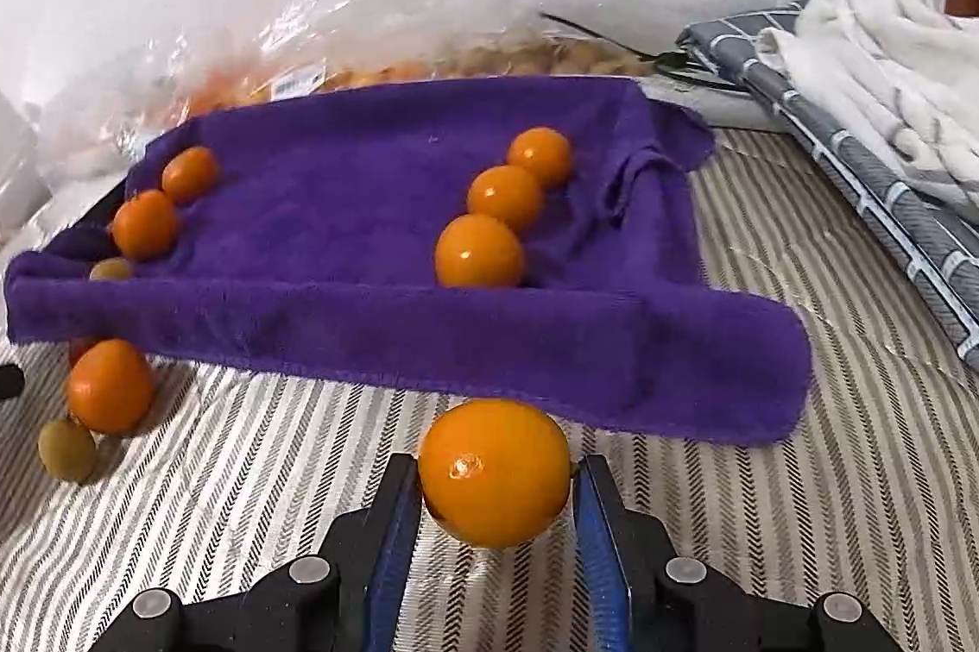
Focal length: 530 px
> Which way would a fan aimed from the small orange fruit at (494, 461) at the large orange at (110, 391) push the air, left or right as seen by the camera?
Left.
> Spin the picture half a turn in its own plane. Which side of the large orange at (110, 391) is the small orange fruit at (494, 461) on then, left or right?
Left.
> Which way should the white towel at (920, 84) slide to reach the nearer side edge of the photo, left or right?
Right.
